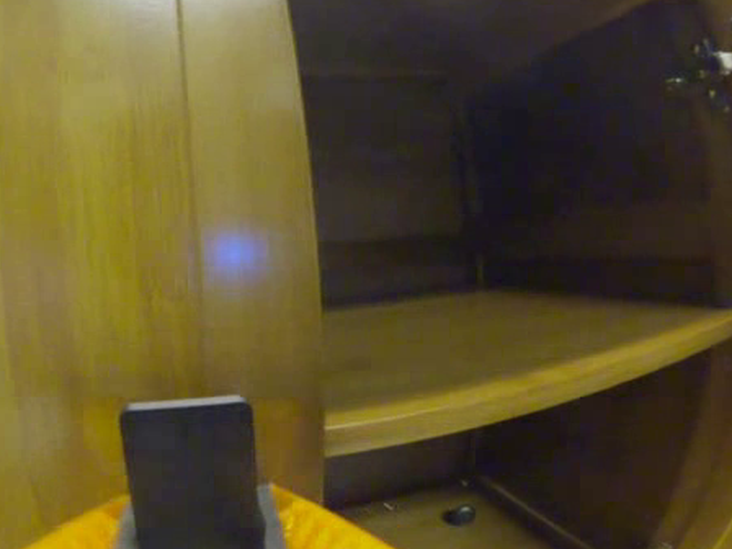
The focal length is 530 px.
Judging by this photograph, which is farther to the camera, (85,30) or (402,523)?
(402,523)

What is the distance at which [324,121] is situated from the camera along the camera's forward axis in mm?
466

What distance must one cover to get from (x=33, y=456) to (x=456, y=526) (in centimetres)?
46.4

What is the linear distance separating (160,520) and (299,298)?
79 mm

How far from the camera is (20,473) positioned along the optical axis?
0.12 m

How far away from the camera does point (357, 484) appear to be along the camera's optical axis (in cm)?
52.9

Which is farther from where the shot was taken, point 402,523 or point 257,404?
point 402,523

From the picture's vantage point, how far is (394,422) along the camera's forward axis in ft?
0.59

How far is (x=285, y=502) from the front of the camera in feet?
0.44

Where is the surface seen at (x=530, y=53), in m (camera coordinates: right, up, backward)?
(0.151, 0.196, -0.388)

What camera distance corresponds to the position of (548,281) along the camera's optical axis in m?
0.45

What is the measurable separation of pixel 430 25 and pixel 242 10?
22.5 centimetres

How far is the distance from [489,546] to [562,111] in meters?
0.43

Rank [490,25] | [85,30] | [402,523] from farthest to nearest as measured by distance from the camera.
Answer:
[402,523] > [490,25] > [85,30]

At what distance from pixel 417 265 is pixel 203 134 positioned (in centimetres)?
40.6

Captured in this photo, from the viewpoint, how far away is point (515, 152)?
0.47 meters

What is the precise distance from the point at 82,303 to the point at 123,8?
99mm

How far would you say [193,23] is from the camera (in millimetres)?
128

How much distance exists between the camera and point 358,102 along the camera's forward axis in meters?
0.48

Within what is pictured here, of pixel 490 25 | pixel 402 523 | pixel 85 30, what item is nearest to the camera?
pixel 85 30

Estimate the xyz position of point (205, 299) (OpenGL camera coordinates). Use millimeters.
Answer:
(-45, -8, -141)

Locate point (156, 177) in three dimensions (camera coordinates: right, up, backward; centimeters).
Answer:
(-5.7, 3.1, -13.3)
